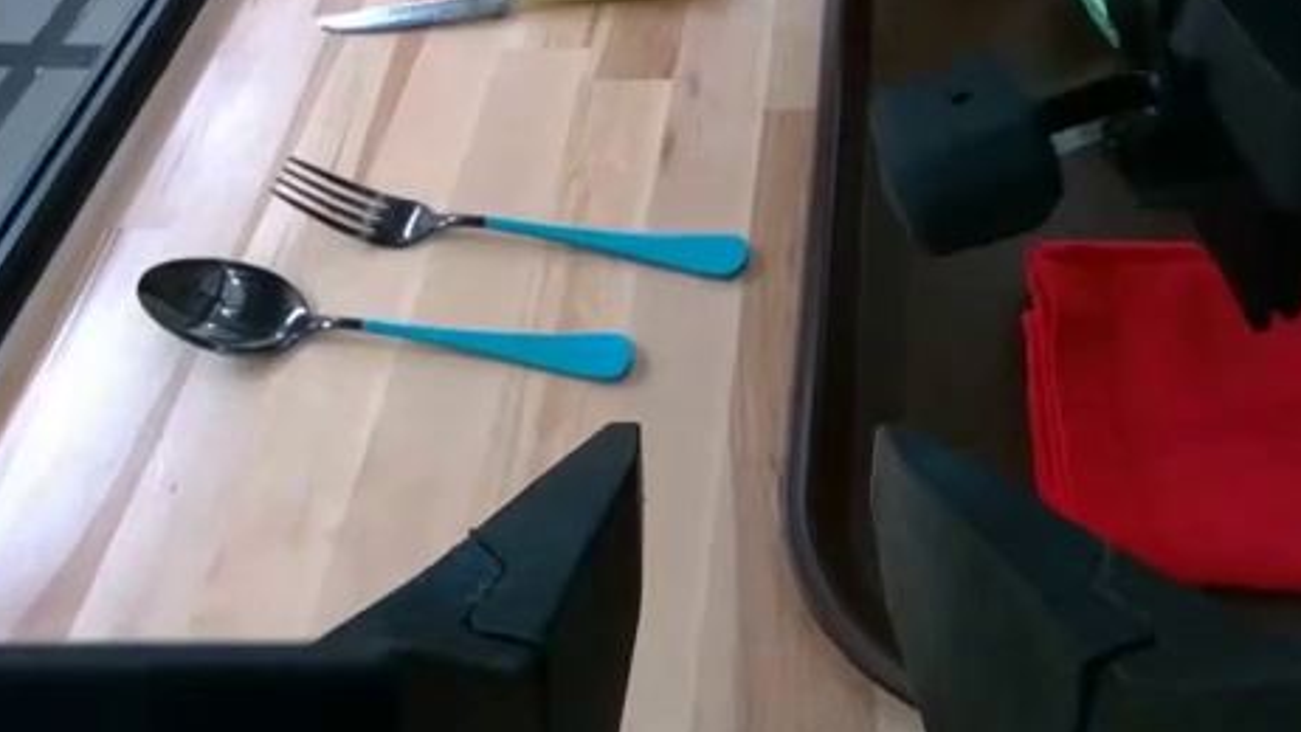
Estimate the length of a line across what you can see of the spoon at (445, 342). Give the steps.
Physical size ≈ 19.5 cm
Edge pixels: (140, 292), (626, 373)
Apparent size = √((626 - 140)² + (373 - 292)²) = 493 px
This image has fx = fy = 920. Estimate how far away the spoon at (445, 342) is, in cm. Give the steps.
Depth = focal length · physical size / apparent size = 920 · 19.5 / 493 = 36.4 cm
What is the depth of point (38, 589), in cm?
32.0
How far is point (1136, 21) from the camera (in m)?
0.223
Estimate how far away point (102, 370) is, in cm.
37.0
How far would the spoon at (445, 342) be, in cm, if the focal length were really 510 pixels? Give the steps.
Depth = focal length · physical size / apparent size = 510 · 19.5 / 493 = 20.2 cm
